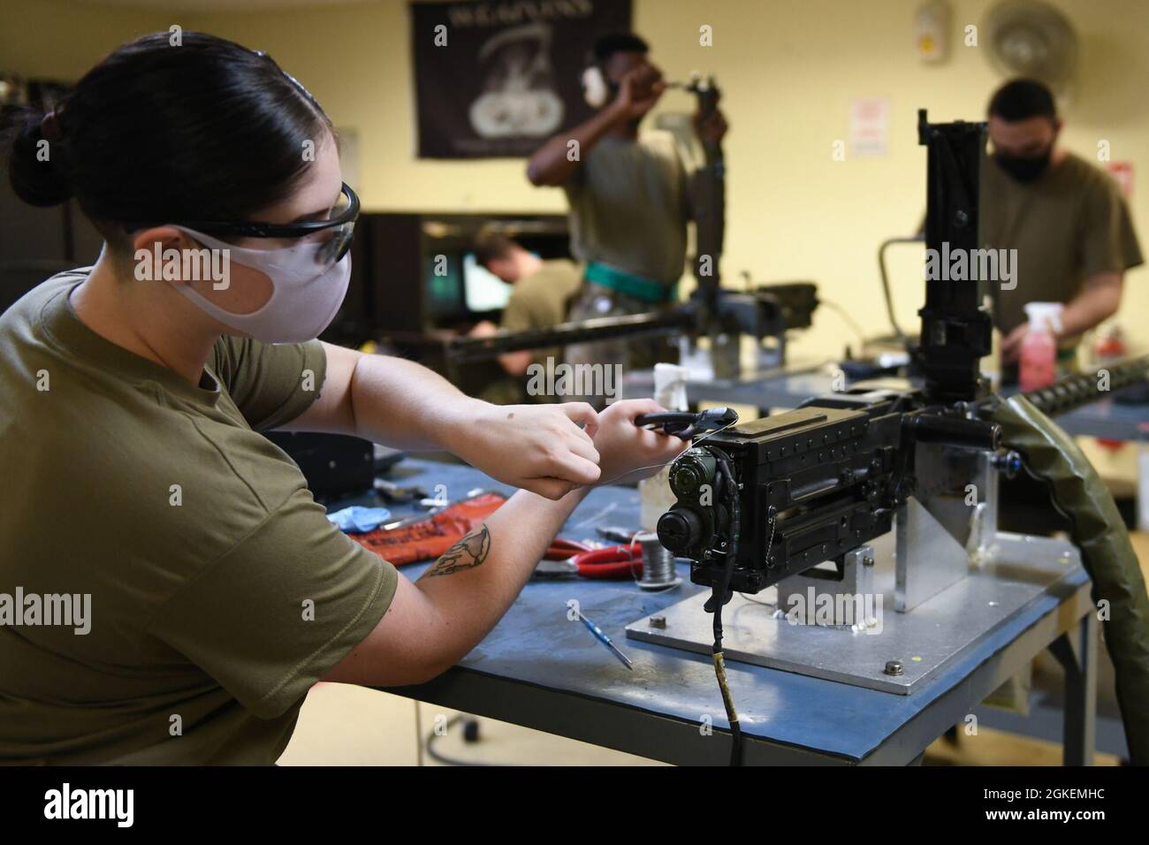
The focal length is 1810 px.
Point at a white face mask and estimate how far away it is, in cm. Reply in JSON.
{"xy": [291, 290], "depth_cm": 146.6}
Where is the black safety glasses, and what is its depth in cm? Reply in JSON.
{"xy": [286, 230], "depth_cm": 142.2}
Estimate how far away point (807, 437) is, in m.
1.573
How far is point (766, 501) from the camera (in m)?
1.516
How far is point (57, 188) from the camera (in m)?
1.439
